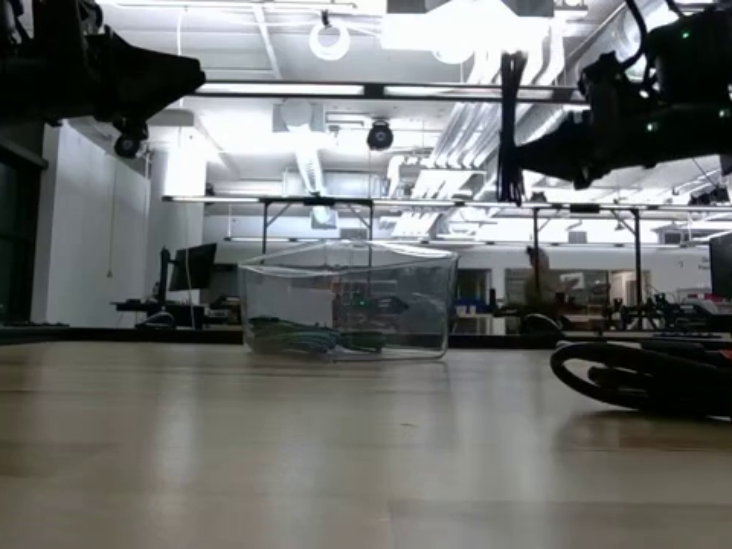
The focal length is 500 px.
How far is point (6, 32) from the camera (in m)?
0.435
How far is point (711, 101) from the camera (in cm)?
46.3
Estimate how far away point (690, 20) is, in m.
0.474
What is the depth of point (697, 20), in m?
0.472
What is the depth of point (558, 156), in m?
0.512
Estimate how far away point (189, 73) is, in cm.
45.0
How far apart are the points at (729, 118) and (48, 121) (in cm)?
62.0
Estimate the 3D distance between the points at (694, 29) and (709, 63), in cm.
3.7
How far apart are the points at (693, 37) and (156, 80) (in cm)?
50.0
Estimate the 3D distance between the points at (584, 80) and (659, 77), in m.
0.069
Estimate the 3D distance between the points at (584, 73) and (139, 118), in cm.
44.4
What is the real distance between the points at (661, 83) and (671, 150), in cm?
7.5
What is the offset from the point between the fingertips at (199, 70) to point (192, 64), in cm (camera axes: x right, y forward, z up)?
-0.1, -1.5, -0.1
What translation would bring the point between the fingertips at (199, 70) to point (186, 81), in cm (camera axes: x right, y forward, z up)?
-1.4, 0.8, -0.7
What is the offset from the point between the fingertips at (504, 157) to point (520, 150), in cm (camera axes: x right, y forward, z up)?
1.4, -1.4, 0.5
